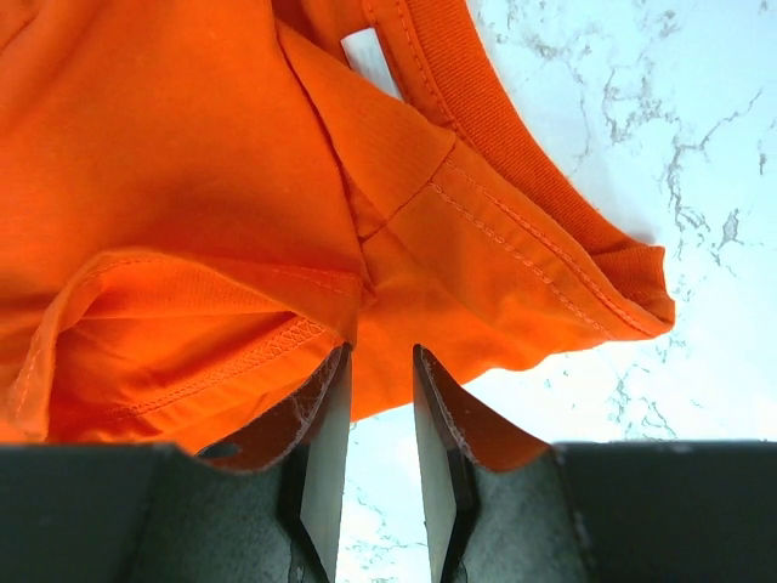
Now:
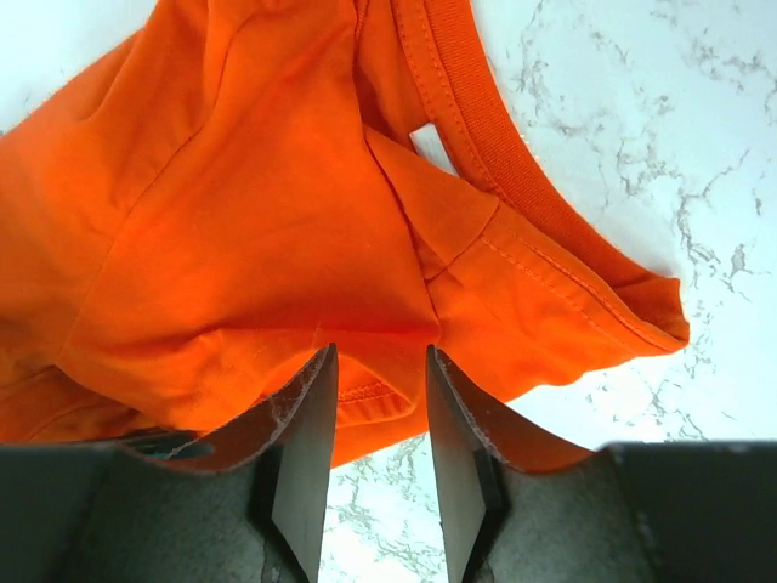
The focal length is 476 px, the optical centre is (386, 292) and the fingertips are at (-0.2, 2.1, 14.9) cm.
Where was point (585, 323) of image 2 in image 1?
[555, 298]
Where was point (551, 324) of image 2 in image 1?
[514, 297]
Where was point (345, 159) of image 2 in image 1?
[252, 69]
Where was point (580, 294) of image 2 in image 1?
[552, 262]
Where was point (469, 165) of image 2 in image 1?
[418, 89]
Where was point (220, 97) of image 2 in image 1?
out of view
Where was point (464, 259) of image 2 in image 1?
[409, 210]
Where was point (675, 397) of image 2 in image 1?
[642, 383]
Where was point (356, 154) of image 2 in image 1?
[267, 63]
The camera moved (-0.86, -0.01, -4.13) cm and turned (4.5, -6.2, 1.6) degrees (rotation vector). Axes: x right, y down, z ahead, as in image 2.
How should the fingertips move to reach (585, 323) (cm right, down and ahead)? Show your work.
Same point in image 1: (555, 298)
Lens distortion: small
Corrected for the turn = (555, 298) rotated by (-4.5, 6.2, -1.6) degrees = (617, 331)
Parallax in x = 617 - 585 = 32 px
Pixels from centre = 617 - 386 = 231 px
Depth = (focal length * move right - pixels from centre * move ahead) / parallax = (476 * (-0.86) - 231 * (-4.13)) / 32 = (-409.36 - (-954.03)) / 32 = 544.67 / 32 = 17.0 cm
Right of the camera = (x - centre x) * depth / focal length = (585 - 386) * 17.0 / 476 = 7.1 cm
Down from the camera = (y - centre y) * depth / focal length = (323 - 292) * 17.0 / 476 = 1.1 cm
Offset = (right, down, depth) - fingertips = (7.1, 1.1, 17.0) - (-0.2, 2.1, 14.9) = (7.3, -1.0, 2.1) cm
Would the fingertips close on that exact spot? no
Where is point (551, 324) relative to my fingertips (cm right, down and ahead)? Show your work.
Same point in image 1: (514, 297)
Lens distortion: small
Corrected for the turn = (514, 297) rotated by (-4.5, 6.2, -1.6) degrees = (572, 331)
Parallax in x = 572 - 551 = 21 px
Pixels from centre = 572 - 386 = 186 px
Depth = (focal length * move right - pixels from centre * move ahead) / parallax = (476 * (-0.86) - 186 * (-4.13)) / 21 = (-409.36 - (-768.18)) / 21 = 358.82 / 21 = 17.1 cm
Right of the camera = (x - centre x) * depth / focal length = (551 - 386) * 17.1 / 476 = 5.9 cm
Down from the camera = (y - centre y) * depth / focal length = (324 - 292) * 17.1 / 476 = 1.1 cm
Offset = (right, down, depth) - fingertips = (5.9, 1.1, 17.1) - (-0.2, 2.1, 14.9) = (6.1, -1.0, 2.2) cm
Would the fingertips close on that exact spot? no
